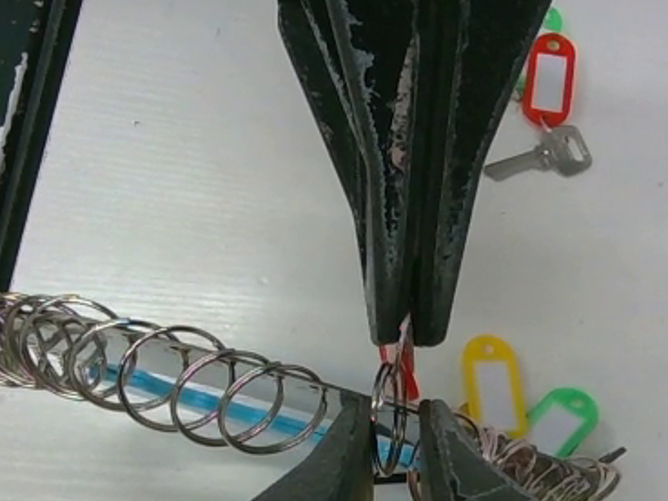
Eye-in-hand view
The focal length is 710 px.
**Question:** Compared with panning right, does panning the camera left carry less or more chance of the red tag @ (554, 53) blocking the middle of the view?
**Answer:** less

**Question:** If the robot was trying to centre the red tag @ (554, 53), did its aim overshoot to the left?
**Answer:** yes

